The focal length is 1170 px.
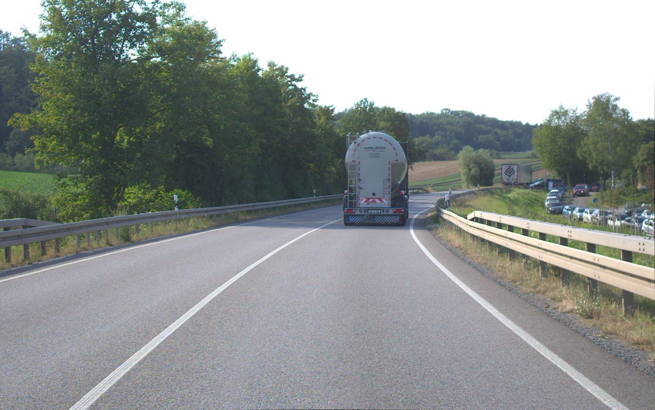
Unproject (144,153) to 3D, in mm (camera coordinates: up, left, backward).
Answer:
(2240, 8598, -55523)

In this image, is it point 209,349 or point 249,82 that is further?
point 249,82

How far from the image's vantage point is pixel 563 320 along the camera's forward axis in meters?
13.3

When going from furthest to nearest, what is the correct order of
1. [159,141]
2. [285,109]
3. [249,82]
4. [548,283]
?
[285,109] → [249,82] → [159,141] → [548,283]

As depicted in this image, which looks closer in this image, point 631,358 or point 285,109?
point 631,358

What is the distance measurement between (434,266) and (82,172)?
125ft

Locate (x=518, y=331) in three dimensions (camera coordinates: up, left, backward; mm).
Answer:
(-1359, -2017, -12211)

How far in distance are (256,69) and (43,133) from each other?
21.9 metres

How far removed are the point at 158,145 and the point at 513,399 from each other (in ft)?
156

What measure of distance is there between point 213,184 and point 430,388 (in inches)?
2186

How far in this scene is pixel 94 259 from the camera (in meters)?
23.4

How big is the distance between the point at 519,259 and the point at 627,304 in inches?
332

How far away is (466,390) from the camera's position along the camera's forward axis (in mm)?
8594

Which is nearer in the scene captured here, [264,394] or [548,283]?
[264,394]

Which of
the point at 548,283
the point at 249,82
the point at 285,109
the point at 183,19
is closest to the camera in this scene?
the point at 548,283

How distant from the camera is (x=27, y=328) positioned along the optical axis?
12154 mm

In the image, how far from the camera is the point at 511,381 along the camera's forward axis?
910 cm

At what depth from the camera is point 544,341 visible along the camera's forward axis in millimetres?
11430

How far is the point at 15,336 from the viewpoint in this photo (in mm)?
11429

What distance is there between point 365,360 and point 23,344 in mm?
3289

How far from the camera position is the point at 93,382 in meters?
8.83

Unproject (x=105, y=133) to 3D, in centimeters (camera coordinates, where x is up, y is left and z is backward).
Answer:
(312, 1027, -5471)

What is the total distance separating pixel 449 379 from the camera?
904 cm
